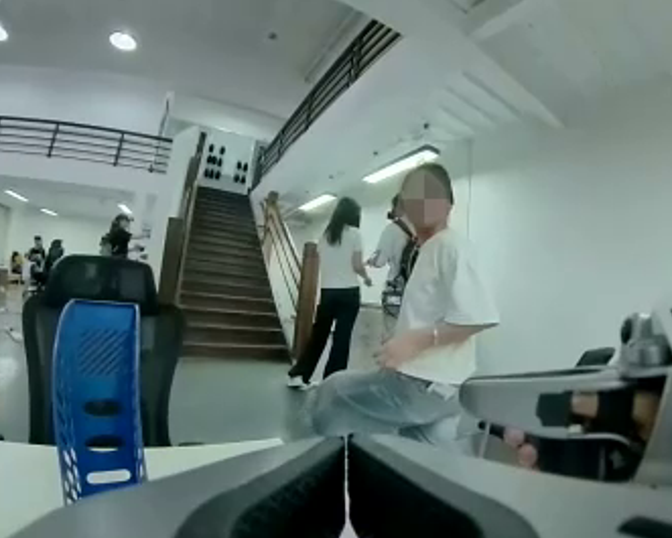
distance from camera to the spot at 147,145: 560.0 centimetres
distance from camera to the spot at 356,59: 303.8 centimetres
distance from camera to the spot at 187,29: 475.7 centimetres
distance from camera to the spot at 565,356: 194.8 centimetres
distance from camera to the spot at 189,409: 167.3 centimetres
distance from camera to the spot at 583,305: 188.4 centimetres
